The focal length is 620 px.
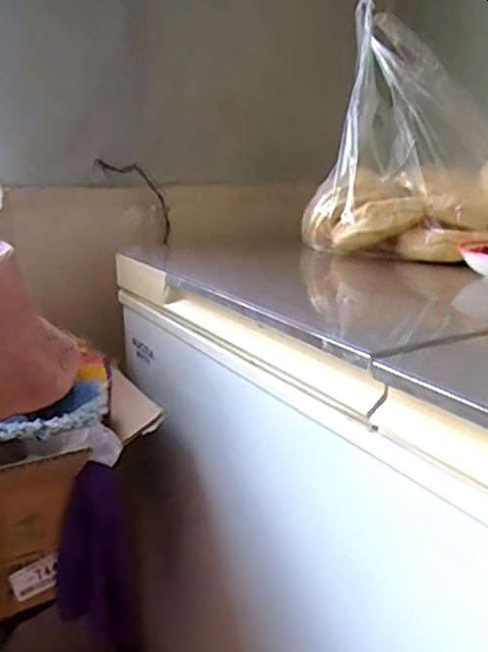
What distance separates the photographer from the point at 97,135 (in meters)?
0.967

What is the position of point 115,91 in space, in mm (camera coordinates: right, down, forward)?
(-197, -359, 968)

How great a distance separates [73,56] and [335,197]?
44.6cm

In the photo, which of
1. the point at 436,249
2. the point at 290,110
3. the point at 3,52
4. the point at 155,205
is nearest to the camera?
the point at 436,249

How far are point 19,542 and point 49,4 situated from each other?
68.7 centimetres

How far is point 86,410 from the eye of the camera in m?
0.660

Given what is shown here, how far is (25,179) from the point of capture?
2.980ft

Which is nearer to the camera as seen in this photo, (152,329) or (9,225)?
(152,329)

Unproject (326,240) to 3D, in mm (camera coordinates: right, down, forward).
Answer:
(110, -115, 837)

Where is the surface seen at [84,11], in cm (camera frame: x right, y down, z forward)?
(-22.6, -44.5, 89.8)

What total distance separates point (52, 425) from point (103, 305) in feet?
1.253

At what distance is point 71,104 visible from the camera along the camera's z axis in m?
0.937

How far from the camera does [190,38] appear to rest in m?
1.024

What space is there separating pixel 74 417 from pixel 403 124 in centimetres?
53.1

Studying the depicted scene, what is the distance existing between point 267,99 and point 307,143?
11.6 centimetres

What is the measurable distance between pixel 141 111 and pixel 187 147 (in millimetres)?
118

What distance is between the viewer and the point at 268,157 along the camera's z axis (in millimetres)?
1195

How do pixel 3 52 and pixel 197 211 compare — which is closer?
pixel 3 52

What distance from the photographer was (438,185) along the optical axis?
0.788m

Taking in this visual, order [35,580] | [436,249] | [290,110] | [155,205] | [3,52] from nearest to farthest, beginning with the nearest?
[35,580], [436,249], [3,52], [155,205], [290,110]

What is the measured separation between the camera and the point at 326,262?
84.6cm

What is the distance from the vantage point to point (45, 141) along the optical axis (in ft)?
3.016

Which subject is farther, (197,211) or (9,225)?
(197,211)
